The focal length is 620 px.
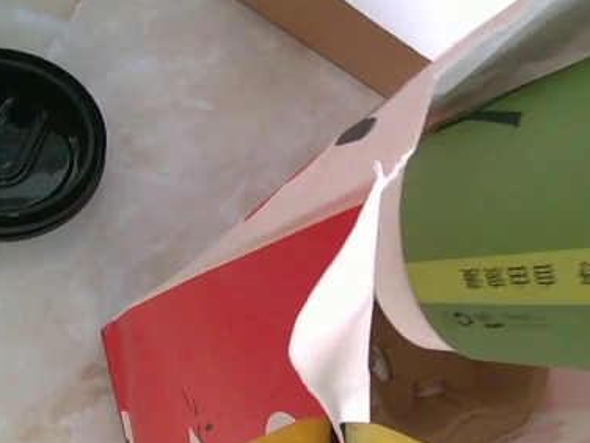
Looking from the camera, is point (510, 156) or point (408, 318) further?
point (408, 318)

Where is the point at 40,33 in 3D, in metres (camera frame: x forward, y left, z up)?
(0.341, 0.137, 0.101)

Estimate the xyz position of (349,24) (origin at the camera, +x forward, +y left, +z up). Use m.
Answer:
(0.357, -0.032, 0.114)

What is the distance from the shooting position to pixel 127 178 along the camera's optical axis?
13.20 inches

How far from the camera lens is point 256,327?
0.13 metres

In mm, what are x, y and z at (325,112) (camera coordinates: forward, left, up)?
(386, -20, 68)

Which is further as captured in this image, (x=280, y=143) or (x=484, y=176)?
(x=280, y=143)

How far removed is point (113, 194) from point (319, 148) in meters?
0.12

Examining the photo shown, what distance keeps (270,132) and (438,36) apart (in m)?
0.12

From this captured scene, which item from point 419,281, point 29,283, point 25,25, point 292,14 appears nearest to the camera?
point 419,281

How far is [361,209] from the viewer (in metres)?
0.09

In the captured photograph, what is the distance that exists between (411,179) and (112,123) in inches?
9.35

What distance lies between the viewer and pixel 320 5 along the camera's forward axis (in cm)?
35.5

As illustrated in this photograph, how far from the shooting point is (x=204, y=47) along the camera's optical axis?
370 mm

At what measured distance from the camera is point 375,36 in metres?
0.36

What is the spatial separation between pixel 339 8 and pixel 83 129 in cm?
15.5

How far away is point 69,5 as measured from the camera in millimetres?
350

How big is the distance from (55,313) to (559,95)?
0.26 m

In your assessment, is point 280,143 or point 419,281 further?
point 280,143

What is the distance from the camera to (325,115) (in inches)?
15.17

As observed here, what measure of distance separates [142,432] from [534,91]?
0.20 metres

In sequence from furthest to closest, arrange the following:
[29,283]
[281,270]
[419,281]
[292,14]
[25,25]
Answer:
[292,14] → [25,25] → [29,283] → [419,281] → [281,270]

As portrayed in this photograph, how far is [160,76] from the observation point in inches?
14.04
